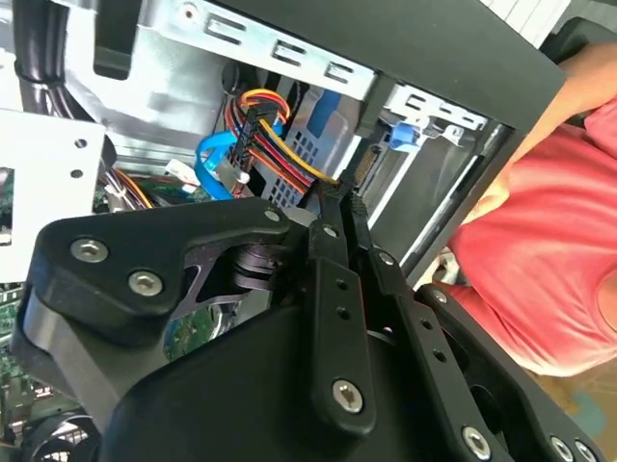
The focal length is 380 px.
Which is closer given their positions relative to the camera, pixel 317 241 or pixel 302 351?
pixel 302 351

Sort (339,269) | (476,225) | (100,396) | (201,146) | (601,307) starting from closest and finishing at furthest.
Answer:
(100,396) → (339,269) → (201,146) → (601,307) → (476,225)

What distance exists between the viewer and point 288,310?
0.282ft

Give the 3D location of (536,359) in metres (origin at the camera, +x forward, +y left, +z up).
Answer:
(0.714, -0.434, -0.246)

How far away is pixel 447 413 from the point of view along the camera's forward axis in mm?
67

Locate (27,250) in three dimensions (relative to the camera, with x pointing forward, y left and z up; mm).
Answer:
(122, 90, -7)

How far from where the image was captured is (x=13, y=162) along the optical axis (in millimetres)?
104

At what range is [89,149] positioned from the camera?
11.3cm

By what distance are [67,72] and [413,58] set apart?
8.41 inches

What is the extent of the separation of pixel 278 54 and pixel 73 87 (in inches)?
7.57

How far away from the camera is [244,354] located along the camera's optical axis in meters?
0.07

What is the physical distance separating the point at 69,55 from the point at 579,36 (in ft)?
2.35

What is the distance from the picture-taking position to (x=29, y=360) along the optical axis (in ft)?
0.25

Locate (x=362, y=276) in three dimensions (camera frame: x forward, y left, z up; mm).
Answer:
(121, -18, -15)

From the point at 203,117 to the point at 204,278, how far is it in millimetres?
234

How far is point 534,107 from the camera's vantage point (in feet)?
0.69

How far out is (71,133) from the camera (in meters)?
0.11

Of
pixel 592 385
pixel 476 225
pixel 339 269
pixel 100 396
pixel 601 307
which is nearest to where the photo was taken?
pixel 100 396

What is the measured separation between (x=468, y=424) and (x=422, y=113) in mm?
138

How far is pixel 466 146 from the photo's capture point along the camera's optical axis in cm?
21.9

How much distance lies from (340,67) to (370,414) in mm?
112

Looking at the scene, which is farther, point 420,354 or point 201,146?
point 201,146

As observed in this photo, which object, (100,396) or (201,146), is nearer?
(100,396)
